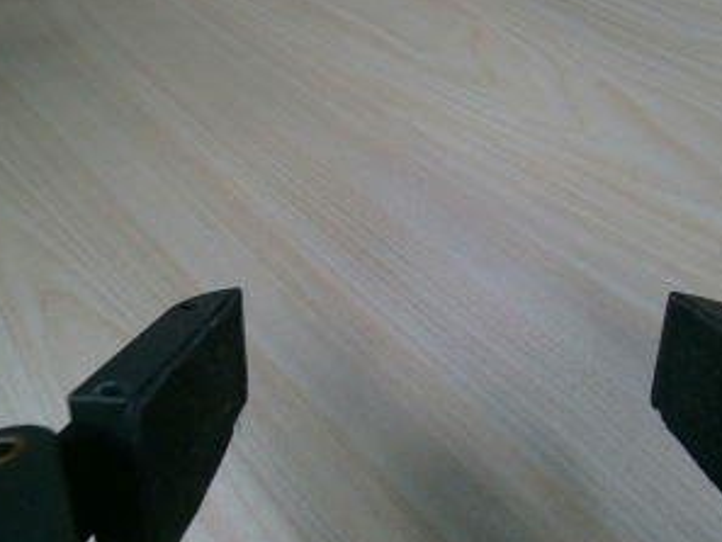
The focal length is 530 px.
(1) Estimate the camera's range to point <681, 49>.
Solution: approximately 7.4 inches
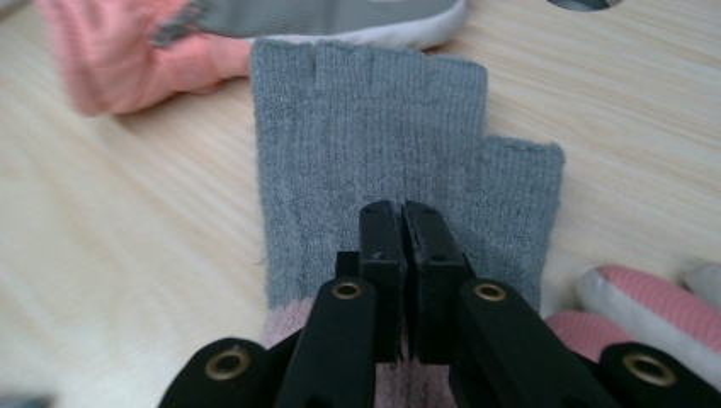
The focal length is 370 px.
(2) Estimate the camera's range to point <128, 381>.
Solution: approximately 5.2 inches
